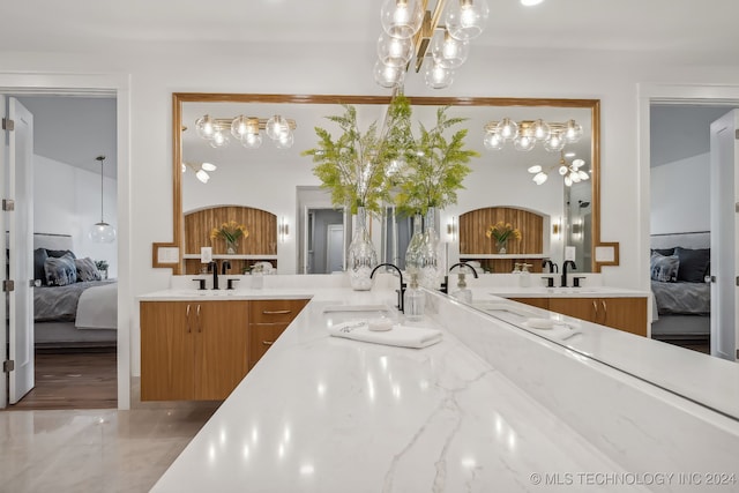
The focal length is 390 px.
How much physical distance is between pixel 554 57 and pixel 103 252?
766cm

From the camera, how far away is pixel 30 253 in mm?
3232

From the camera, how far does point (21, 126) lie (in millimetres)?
3121

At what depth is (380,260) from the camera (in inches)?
101

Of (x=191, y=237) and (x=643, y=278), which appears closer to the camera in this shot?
(x=643, y=278)

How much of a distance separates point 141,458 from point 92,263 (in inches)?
190

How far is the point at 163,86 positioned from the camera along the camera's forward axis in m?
2.89

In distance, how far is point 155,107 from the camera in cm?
288

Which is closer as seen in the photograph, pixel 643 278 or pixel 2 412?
pixel 643 278

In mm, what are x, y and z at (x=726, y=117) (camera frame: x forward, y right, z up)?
(472, 430, 156)

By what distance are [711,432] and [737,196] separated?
0.26m

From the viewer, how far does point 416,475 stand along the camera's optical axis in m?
0.45

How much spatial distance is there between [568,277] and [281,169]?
224cm

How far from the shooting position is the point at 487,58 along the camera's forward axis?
292 cm

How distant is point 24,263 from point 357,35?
315 cm

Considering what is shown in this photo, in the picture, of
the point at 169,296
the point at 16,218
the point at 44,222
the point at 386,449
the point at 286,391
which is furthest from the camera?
the point at 44,222

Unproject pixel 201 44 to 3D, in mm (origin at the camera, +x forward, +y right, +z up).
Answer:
(2879, -1234, 1484)

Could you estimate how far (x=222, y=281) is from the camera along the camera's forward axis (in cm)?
290

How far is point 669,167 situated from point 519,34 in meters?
2.62

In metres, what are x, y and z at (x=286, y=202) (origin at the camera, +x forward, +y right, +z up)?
(2.64, -0.56, 0.30)

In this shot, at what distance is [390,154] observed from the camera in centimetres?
226

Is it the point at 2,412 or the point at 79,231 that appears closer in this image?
the point at 2,412

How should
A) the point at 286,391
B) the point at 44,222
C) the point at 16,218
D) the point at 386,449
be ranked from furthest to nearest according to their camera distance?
the point at 44,222 → the point at 16,218 → the point at 286,391 → the point at 386,449
